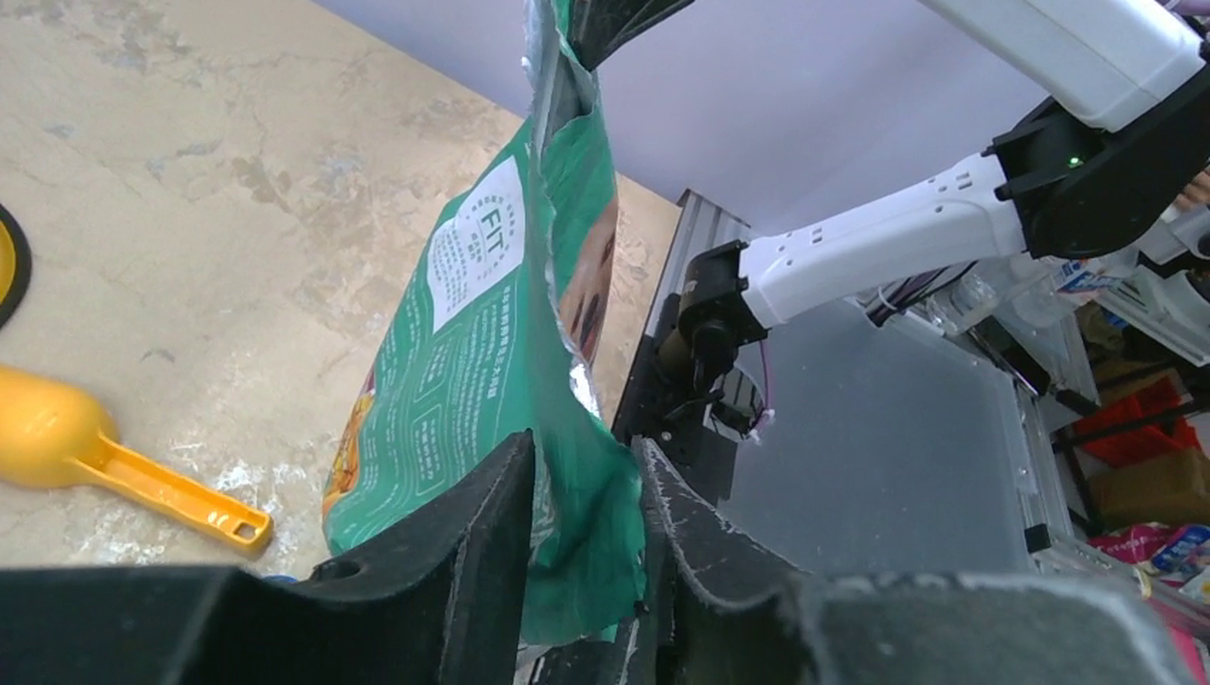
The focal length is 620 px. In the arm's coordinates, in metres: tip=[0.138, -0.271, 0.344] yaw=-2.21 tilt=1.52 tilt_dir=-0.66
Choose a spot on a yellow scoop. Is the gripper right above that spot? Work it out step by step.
Yellow scoop: pixel (60, 450)
Spot straight below the gripper: (581, 448)
Gap right in the image ≈ -0.222 m
Gap up in the image ≈ 0.102 m
Image right, in the arm's axes = (cos(yaw), sin(yaw)) = (cos(-2.21), sin(-2.21)) = (-0.597, -0.803)
Image up, in the arm's axes = (-sin(yaw), cos(yaw)) = (0.803, -0.597)
Move = gap right * image right + gap up * image up = -0.222 * (-0.597, -0.803) + 0.102 * (0.803, -0.597) = (0.214, 0.117) m
Goal = tip + move = (0.138, -0.271) + (0.214, 0.117) = (0.352, -0.154) m
Length of the move = sqrt(0.214^2 + 0.117^2) = 0.244 m
Lined up (within 0.02 m)? 0.244 >= 0.02, so no
